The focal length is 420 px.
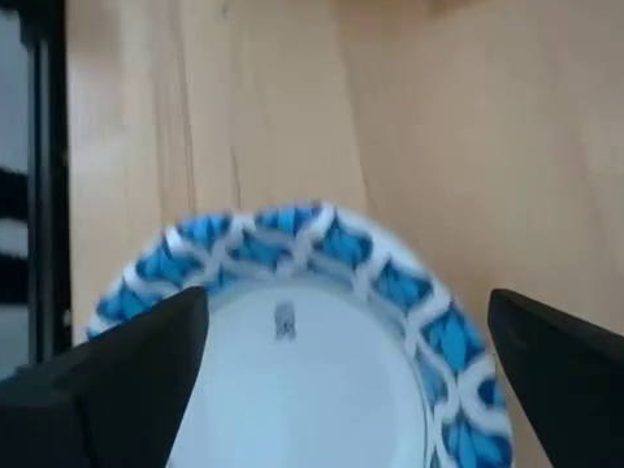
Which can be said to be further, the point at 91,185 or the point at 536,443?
the point at 91,185

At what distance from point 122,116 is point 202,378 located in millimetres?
166

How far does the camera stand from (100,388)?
60 millimetres

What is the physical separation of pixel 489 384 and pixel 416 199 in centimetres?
8.9

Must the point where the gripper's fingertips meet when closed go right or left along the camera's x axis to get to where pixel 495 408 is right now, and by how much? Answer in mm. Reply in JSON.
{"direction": "right", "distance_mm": 46}

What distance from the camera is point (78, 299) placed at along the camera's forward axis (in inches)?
9.93

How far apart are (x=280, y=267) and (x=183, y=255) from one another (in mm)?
42

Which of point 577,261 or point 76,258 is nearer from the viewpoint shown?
point 577,261

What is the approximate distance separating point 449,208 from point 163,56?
195mm

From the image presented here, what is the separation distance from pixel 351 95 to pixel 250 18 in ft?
0.270

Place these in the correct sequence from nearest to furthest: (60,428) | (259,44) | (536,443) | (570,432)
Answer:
(60,428) < (570,432) < (536,443) < (259,44)

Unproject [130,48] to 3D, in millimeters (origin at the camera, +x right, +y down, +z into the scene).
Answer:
(-116, -119, 269)

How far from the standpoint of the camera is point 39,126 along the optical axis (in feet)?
0.905

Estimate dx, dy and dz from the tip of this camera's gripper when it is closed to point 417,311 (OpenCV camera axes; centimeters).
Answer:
(2.5, 0.9, 3.8)

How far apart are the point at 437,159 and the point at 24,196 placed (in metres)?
0.262

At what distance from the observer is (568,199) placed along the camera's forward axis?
17.4cm

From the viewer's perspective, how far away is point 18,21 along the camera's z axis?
289 millimetres

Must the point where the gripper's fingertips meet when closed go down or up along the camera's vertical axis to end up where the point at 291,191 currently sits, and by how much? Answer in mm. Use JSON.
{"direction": "up", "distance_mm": 40}

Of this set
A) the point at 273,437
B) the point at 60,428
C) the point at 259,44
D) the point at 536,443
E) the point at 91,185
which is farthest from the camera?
the point at 91,185

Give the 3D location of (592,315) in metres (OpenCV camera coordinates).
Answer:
(0.112, 0.032, 0.165)

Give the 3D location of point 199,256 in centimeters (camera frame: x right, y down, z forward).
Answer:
(-4.9, 1.0, 18.4)

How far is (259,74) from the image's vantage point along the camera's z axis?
0.234m

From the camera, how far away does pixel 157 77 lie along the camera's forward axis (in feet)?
0.845

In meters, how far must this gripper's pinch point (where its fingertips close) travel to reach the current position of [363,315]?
0.081

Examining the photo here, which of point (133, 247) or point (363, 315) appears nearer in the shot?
point (363, 315)

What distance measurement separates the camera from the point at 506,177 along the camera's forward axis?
18.4cm

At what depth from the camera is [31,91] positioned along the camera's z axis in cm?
28.0
